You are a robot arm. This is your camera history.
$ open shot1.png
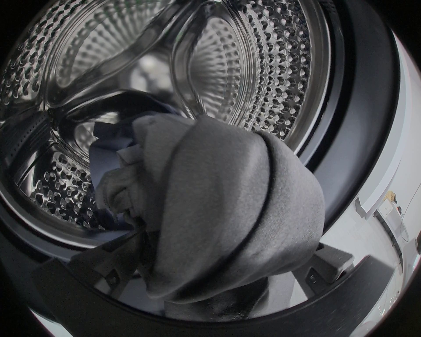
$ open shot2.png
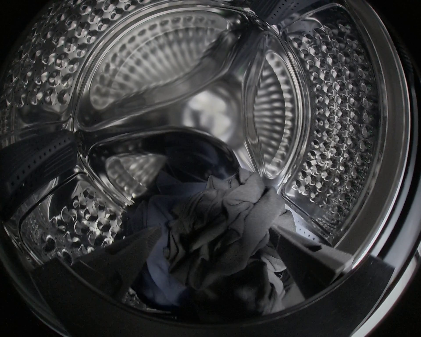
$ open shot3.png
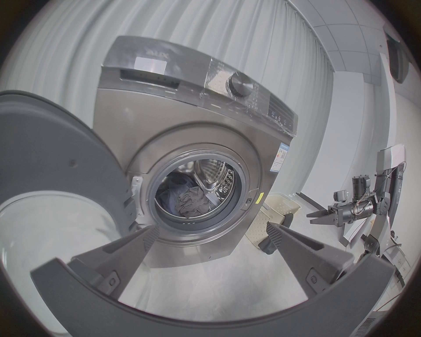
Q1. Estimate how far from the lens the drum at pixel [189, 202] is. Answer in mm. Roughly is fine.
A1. 511 millimetres

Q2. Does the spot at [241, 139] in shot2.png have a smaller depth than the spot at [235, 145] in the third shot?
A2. yes

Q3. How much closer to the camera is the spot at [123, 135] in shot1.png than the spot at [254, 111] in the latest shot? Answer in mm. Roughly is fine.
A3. 129 millimetres

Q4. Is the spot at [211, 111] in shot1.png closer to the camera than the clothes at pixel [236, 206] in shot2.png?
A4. no

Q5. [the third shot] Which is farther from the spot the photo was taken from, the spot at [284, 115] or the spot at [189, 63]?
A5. the spot at [284, 115]

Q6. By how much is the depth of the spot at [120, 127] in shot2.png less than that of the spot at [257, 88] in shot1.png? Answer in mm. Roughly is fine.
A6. 110 millimetres

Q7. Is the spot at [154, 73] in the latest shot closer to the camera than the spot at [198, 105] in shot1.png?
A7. yes

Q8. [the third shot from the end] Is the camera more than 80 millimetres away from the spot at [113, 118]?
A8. yes

